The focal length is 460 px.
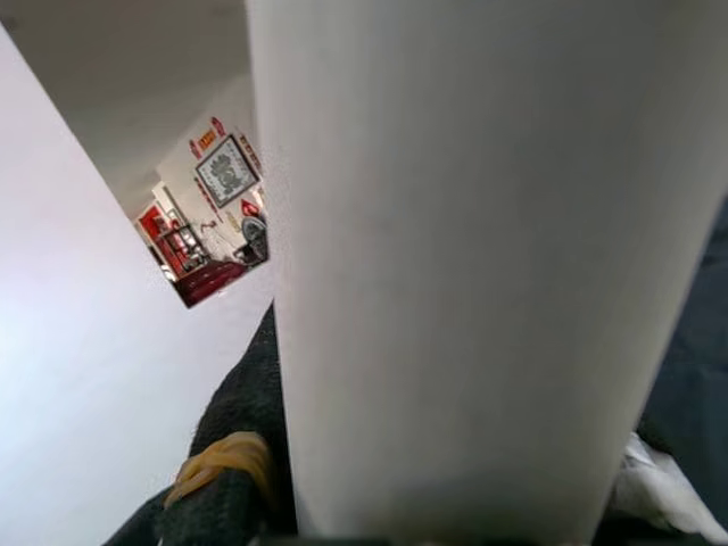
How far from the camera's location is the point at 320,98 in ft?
0.166

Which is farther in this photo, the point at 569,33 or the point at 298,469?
the point at 298,469

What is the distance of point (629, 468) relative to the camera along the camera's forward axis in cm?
6.9

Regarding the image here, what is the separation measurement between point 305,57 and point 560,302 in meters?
0.039

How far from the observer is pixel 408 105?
4.6cm

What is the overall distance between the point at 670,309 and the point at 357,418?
0.140 feet

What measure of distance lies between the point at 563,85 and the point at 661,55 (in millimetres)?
10

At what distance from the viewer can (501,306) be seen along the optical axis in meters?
0.051

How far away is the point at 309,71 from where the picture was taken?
50 mm

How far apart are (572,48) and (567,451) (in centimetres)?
4.8

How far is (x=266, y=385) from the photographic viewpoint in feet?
0.232

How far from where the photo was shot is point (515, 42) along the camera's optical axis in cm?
4.3

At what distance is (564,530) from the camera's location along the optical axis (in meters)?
0.065

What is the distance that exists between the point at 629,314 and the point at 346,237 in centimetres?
3.5

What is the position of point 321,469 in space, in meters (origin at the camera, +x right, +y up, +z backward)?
(-0.006, -0.029, -0.065)

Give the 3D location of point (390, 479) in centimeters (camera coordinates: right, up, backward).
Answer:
(0.4, -2.9, -6.2)

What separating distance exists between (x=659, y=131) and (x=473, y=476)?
46 mm

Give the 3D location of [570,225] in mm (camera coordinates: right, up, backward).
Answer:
(22, 4, -48)

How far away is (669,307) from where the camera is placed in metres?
0.058

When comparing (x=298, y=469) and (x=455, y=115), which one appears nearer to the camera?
(x=455, y=115)
